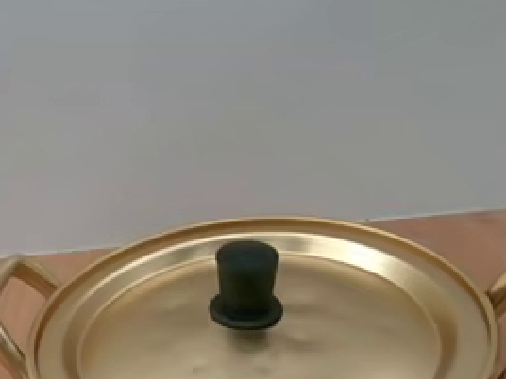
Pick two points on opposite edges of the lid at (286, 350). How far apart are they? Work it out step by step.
Real span ≈ 16.1 cm
Edges: (33, 350), (495, 350)
Apparent span = 495 - 33 = 462 px
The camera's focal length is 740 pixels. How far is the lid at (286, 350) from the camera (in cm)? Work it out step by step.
Depth = focal length · real span / apparent span = 740 · 16.1 / 462 = 25.8 cm
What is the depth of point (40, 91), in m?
0.447
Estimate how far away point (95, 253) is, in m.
0.497
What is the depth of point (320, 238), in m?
0.325
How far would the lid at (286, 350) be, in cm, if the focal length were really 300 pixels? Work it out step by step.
Depth = focal length · real span / apparent span = 300 · 16.1 / 462 = 10.5 cm
